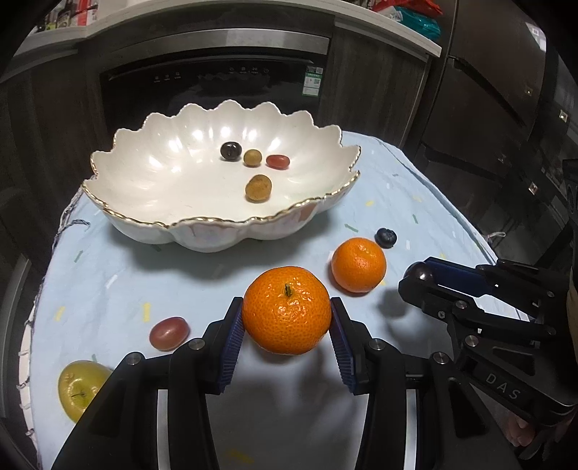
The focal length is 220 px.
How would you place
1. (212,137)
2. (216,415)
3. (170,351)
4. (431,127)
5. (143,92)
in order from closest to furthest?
(216,415) → (170,351) → (212,137) → (143,92) → (431,127)

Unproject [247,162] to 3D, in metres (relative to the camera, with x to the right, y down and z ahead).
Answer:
(-0.048, -0.104, 0.259)

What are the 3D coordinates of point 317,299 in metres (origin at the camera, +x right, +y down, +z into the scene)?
(0.015, 0.025, 0.100)

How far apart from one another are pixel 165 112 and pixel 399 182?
1.809 ft

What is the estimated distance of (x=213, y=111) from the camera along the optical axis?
0.281 metres

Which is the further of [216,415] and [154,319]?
[154,319]

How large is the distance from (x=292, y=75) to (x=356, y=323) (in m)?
0.560

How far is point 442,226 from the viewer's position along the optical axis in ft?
0.792

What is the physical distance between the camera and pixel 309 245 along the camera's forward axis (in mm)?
198

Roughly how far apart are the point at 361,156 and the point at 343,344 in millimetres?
341

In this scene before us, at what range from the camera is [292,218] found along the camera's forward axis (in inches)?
5.38

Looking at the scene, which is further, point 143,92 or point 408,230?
point 143,92

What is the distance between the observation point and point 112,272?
0.147 m

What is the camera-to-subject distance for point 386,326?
0.151 metres

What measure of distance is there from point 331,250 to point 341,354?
12.2 cm

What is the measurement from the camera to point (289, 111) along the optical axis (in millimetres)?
501

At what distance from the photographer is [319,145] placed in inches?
10.13

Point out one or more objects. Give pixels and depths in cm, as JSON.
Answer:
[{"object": "blueberry", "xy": [385, 237], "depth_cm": 20.3}, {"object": "red grape", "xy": [169, 333], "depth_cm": 11.8}, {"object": "mandarin", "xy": [287, 307], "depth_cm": 9.4}, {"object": "pale blue cloth", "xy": [108, 274], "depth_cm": 14.5}, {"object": "dark fruit", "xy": [421, 271], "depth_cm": 12.7}, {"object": "white scalloped bowl", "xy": [162, 173], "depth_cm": 23.4}]
